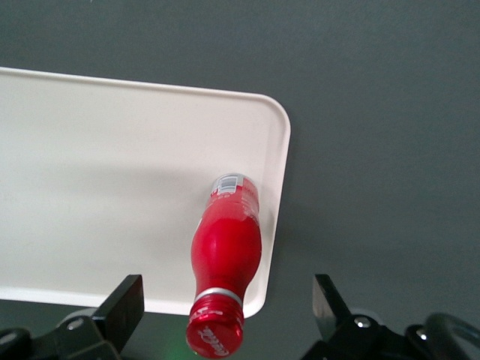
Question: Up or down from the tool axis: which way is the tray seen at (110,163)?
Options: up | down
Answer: up

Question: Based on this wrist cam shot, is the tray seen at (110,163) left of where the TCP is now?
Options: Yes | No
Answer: Yes

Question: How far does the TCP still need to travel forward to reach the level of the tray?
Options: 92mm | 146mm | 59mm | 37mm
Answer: 146mm

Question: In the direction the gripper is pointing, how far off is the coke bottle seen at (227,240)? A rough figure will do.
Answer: 25mm

